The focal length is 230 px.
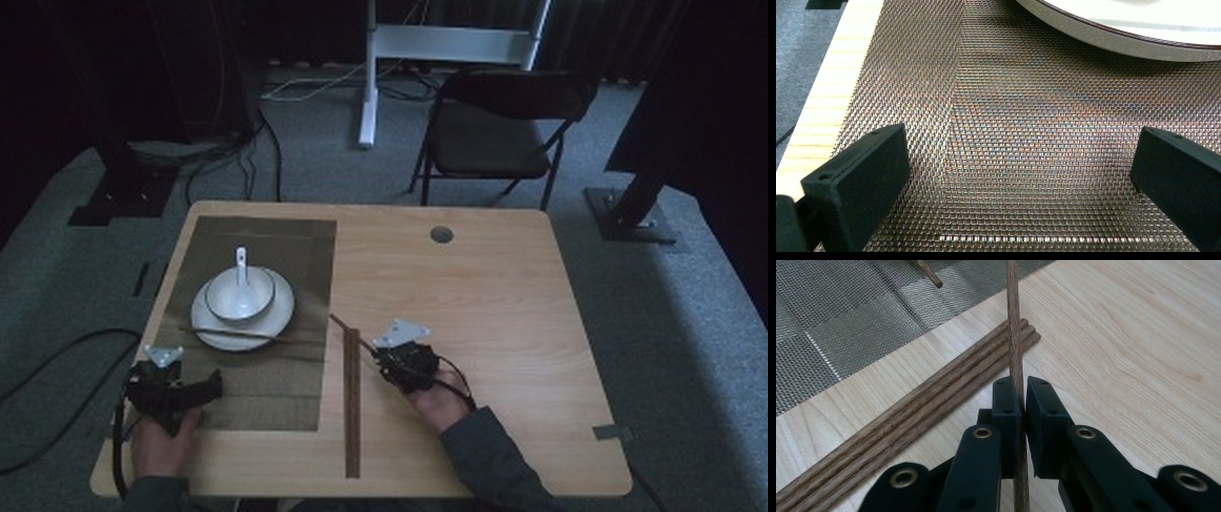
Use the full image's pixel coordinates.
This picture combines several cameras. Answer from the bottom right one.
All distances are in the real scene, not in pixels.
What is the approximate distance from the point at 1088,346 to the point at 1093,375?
0.026 meters

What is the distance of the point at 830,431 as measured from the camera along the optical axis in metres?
0.131

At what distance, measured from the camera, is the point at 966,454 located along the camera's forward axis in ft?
0.208

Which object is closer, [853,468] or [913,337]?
[853,468]

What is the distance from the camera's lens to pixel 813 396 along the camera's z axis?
139 mm

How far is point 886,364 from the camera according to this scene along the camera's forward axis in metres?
0.154

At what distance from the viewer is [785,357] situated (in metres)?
0.148

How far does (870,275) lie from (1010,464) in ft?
0.641

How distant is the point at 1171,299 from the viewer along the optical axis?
0.223 m

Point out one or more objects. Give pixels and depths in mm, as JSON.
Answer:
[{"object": "single brown chopstick", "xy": [1013, 322], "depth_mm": 127}]

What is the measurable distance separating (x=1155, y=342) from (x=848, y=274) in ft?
0.848

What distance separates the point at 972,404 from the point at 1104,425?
0.087 meters

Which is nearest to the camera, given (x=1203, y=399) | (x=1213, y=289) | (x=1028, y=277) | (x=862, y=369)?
(x=862, y=369)

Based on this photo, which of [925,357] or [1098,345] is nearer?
[925,357]

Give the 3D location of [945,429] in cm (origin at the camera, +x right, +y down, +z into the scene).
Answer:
(-3.2, 2.6, 13.8)

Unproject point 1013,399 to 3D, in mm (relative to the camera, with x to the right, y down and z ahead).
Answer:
(6, 5, 87)

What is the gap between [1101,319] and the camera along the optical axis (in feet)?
0.652

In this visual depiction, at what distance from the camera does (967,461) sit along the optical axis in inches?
2.40
